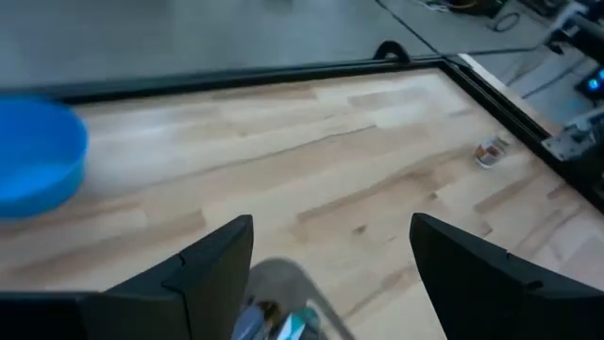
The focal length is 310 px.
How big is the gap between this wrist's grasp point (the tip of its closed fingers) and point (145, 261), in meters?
0.24

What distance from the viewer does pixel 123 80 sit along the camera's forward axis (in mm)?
393

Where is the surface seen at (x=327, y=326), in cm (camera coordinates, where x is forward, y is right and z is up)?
(23.3, 1.7, -11.7)

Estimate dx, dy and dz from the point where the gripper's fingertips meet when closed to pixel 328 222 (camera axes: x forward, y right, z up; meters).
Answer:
(0.259, 0.019, -0.040)

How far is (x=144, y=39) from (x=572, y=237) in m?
2.37

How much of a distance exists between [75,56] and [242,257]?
2.25 m

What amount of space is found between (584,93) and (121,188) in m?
4.46

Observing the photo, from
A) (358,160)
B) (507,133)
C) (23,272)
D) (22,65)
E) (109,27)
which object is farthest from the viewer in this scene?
(109,27)

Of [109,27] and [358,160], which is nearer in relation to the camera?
[358,160]

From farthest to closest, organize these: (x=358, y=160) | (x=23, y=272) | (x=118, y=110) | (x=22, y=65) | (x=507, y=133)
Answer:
(x=22, y=65)
(x=507, y=133)
(x=358, y=160)
(x=118, y=110)
(x=23, y=272)

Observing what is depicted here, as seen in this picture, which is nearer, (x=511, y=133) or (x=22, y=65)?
(x=511, y=133)

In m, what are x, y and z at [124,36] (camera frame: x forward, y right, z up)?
(1.990, -1.189, 0.898)

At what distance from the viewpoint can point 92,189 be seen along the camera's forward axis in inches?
12.15

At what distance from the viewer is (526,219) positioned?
48.1cm

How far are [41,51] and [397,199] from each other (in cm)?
220.0

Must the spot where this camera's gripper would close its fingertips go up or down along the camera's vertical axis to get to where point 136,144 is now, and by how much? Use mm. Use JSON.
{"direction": "up", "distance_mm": 52}

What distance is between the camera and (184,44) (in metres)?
2.10

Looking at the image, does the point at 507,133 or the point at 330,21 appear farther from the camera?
the point at 330,21

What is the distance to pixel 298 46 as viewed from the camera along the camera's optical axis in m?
2.51

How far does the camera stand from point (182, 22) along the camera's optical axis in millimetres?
2267

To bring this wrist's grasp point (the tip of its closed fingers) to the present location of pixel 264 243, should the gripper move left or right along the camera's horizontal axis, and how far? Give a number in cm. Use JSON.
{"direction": "left", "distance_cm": 5.3}

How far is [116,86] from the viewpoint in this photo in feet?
1.26

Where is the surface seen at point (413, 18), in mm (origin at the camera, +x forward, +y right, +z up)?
(3588, 1288, 1827)

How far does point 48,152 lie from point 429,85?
67.0 centimetres

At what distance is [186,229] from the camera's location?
1.022ft

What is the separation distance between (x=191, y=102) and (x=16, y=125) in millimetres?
185

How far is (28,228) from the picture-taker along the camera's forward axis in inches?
10.66
